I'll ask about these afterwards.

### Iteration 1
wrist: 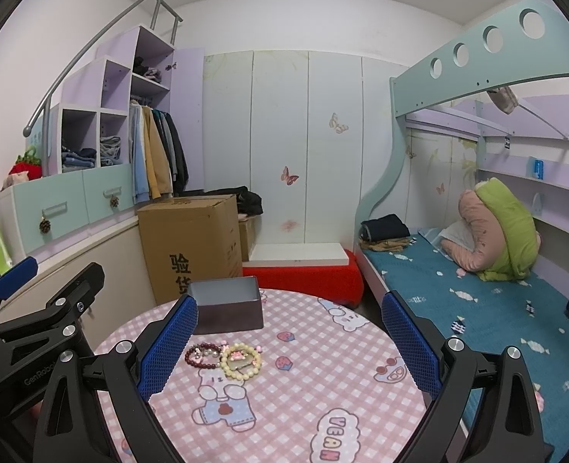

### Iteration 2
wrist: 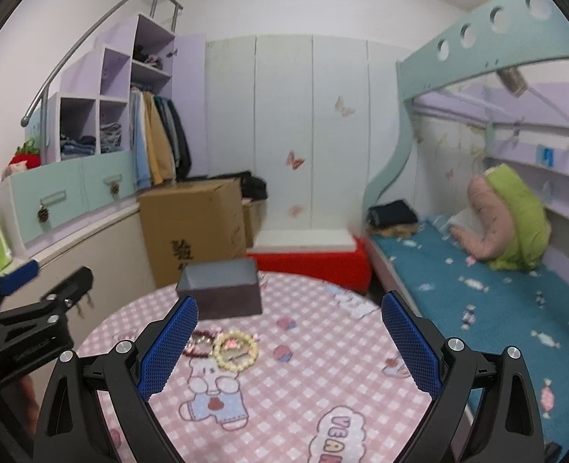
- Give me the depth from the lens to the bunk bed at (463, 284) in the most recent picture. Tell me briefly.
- Roughly 0.86 m from the viewpoint.
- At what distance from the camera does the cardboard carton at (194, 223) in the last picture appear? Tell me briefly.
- Close to 0.99 m.

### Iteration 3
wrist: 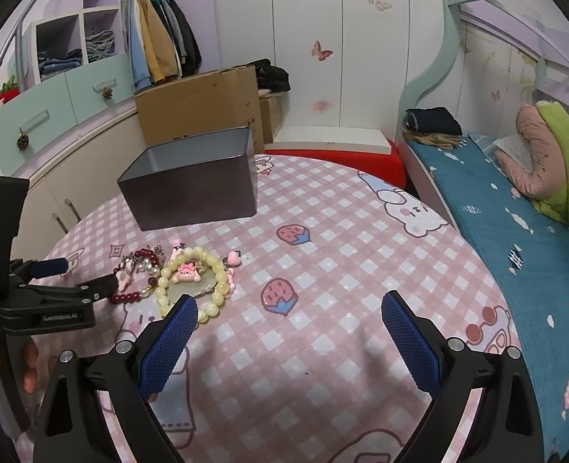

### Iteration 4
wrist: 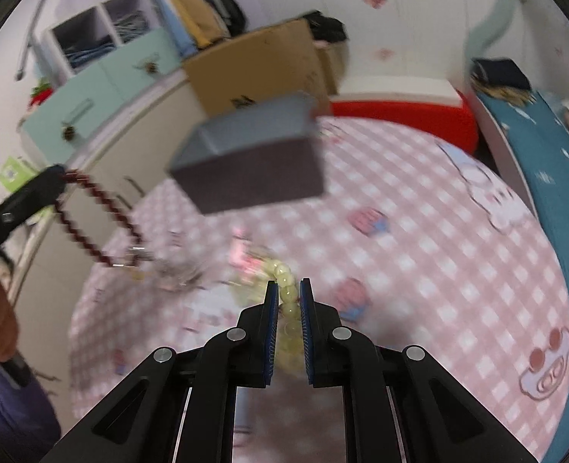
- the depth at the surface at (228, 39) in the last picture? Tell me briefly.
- Depth: 0.92 m.
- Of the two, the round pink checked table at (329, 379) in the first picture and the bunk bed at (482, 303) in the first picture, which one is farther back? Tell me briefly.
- the bunk bed
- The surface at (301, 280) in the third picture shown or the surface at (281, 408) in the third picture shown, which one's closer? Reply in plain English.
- The surface at (281, 408) in the third picture shown, it seems.
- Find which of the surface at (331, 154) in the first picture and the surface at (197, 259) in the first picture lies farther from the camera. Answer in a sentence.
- The surface at (331, 154) in the first picture is the more distant one.
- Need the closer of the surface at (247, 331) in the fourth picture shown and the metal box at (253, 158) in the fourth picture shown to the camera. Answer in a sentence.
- The surface at (247, 331) in the fourth picture shown is nearer the lens.
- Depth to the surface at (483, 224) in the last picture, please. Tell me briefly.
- Somewhere near 0.14 m.
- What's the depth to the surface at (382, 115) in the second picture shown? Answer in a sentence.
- It's roughly 1.43 m from the lens.
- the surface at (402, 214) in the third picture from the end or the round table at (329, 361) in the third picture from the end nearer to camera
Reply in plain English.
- Closer: the round table at (329, 361) in the third picture from the end
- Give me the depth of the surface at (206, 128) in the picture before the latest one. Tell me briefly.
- Somewhere near 0.79 m.
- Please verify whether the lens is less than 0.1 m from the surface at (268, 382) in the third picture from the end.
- nope
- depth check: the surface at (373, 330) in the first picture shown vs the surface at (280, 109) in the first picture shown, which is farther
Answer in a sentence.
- The surface at (280, 109) in the first picture shown is farther.
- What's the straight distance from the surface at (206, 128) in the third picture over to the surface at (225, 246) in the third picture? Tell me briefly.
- Approximately 0.74 m.
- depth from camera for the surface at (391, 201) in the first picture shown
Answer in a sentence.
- It's about 1.66 m away.
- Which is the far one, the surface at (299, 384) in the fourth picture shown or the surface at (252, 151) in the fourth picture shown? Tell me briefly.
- Farther: the surface at (252, 151) in the fourth picture shown
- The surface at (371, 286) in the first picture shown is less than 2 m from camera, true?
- yep
